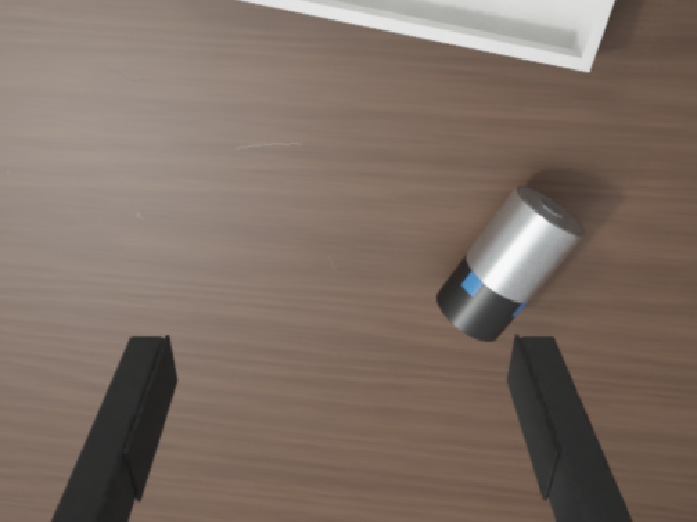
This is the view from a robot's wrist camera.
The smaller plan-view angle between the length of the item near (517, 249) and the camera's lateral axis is 61°.
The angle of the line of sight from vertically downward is 30°.
